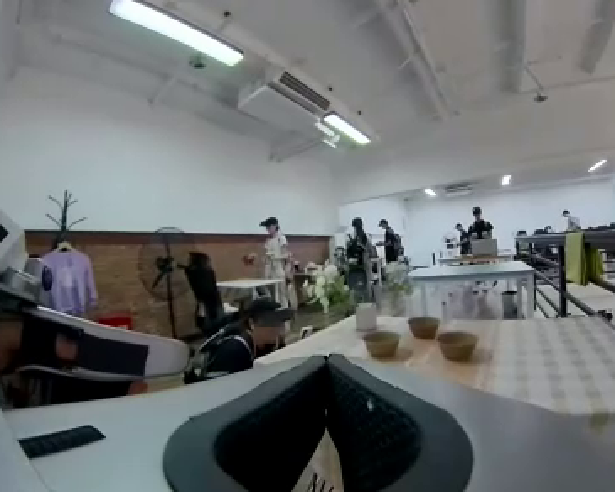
| the bowls at column 422, row 331 → the spot at column 528, row 383 length | 38 centimetres |
| the spot at column 467, row 250 → the spot at column 477, row 277 length | 242 centimetres |
| the spot at column 187, row 118 → the spot at column 494, row 73 length | 446 centimetres |
| the spot at column 521, row 160 → the spot at column 204, row 229 length | 490 centimetres |
| the bowls at column 422, row 331/the spot at column 528, row 383 closer to camera | The spot at column 528, row 383 |
| estimated depth of the spot at column 187, row 118 | 307 centimetres |
| estimated depth of the spot at column 521, row 160 | 315 centimetres |
| the spot at column 467, row 250 range from camera | 392 centimetres |
